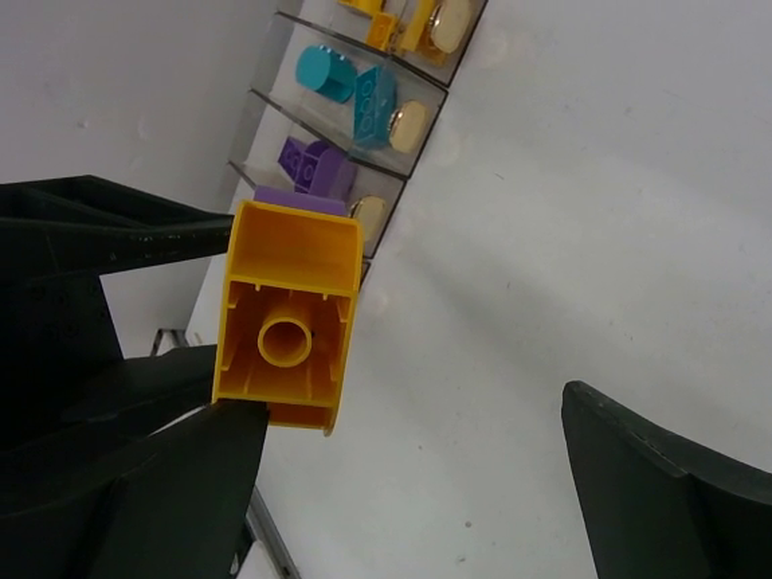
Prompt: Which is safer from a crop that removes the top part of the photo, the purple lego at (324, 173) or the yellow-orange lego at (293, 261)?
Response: the yellow-orange lego

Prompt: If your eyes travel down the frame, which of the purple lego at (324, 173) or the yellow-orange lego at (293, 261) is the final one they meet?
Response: the yellow-orange lego

